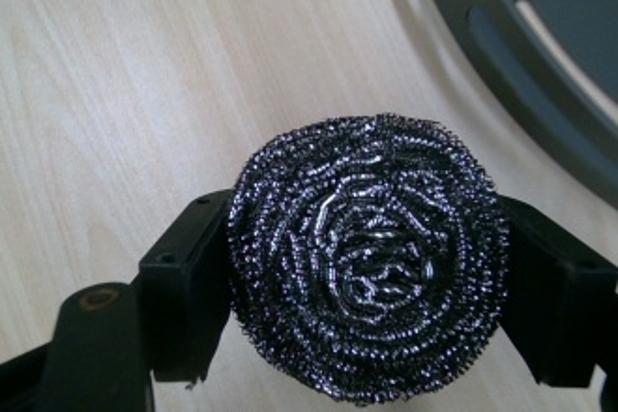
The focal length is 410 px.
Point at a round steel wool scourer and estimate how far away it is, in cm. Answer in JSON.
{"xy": [367, 221], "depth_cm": 7.4}
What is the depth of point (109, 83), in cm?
16.7
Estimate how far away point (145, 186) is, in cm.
16.6
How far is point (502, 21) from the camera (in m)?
0.135
